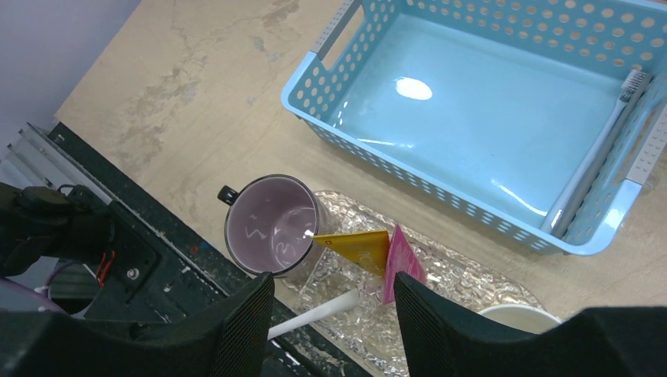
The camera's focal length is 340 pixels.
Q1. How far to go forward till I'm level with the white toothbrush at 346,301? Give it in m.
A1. 0.05m

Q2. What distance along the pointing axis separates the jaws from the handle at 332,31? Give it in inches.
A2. 11in

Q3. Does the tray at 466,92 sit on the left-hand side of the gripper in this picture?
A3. no

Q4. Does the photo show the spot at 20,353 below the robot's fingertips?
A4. yes

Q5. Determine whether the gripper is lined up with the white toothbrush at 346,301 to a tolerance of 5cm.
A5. no

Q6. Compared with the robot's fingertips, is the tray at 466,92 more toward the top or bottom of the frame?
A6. top

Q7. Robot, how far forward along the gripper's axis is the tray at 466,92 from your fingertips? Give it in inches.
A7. 10in

